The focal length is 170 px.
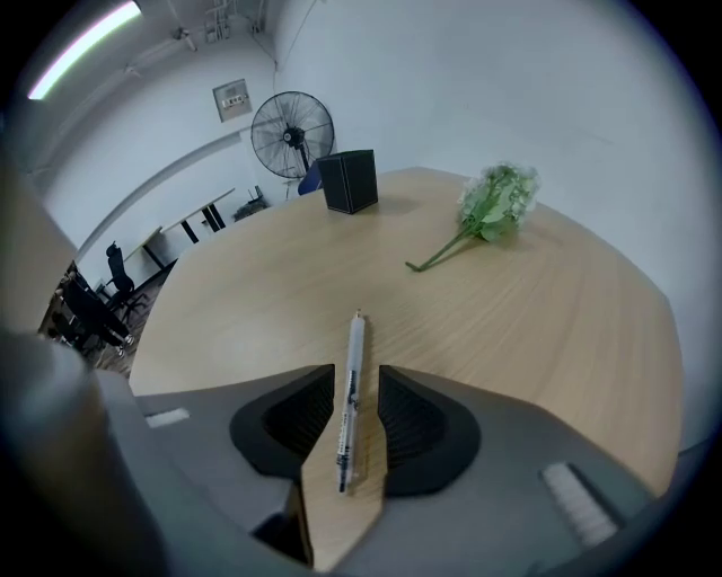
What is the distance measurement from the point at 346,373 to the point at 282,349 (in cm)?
7.4

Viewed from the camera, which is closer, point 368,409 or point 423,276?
point 368,409

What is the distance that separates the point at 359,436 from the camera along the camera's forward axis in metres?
0.109

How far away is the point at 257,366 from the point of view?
15.1cm

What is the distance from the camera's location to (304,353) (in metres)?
0.159

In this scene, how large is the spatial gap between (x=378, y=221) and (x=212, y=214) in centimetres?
240.0

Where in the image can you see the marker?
[350,417]

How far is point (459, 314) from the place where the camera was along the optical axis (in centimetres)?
16.7

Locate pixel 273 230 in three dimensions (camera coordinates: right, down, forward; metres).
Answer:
(-0.199, -0.121, 0.366)

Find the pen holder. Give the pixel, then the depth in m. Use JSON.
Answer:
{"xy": [350, 182], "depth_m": 0.311}

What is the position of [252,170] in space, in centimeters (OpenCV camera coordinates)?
(-162.9, -170.3, 207.9)

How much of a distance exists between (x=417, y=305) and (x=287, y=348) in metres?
0.148

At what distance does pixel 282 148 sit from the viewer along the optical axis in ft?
4.073

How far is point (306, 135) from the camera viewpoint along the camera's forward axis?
1.180 m

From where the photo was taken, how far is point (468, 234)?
253 mm

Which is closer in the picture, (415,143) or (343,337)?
(343,337)

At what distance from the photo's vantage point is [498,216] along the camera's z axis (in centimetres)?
20.5

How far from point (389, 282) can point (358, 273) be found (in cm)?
4.5

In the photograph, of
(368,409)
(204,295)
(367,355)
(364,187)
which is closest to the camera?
(368,409)
